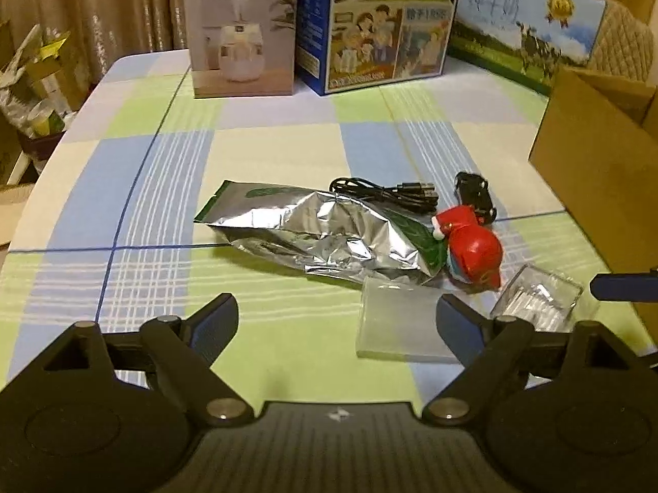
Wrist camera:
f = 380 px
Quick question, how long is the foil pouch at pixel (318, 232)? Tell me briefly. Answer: Around 18.4 cm long.
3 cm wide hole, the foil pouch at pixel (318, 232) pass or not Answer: Nope
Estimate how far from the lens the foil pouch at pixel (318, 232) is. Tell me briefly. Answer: 27.5 cm or so.
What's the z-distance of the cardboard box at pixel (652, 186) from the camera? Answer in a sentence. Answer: It's about 23.7 cm away.
